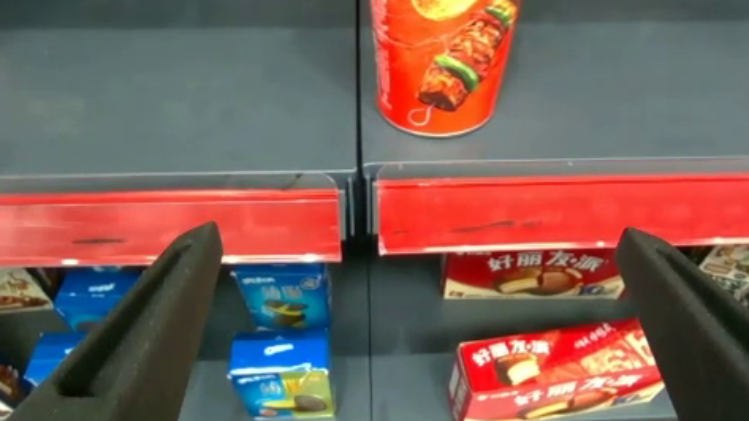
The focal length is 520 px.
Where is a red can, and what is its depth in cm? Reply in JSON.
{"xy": [445, 45], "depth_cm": 24.6}
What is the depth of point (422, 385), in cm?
62.6
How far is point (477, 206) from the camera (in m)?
0.281
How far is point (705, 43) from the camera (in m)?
0.340
